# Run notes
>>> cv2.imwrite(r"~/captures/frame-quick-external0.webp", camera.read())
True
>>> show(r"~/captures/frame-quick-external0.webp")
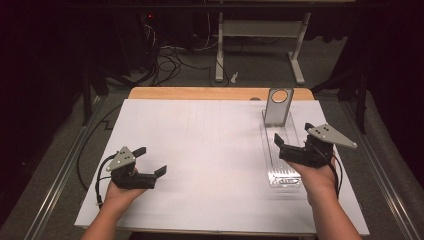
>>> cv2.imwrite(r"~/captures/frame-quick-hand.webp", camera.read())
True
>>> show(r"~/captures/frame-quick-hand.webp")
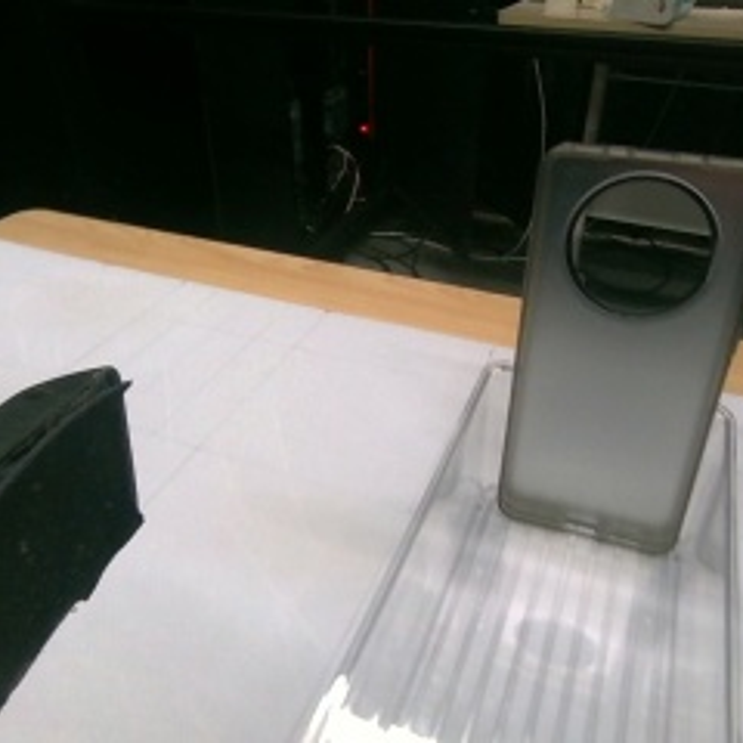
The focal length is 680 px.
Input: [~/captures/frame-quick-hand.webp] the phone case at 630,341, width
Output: 0.079 m
